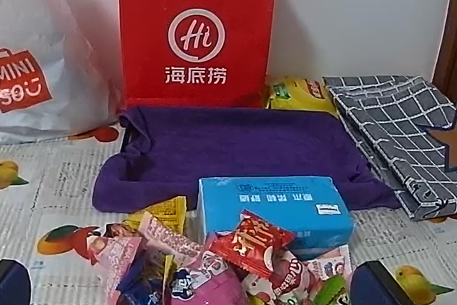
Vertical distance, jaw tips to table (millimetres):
206
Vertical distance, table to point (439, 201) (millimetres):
31
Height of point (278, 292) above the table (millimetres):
36
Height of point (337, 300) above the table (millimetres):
52
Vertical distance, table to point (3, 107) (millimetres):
68
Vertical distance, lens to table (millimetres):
305
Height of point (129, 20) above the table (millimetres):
176
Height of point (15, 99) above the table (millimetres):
80
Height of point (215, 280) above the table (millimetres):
64
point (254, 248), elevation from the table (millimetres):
74
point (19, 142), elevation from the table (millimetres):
0
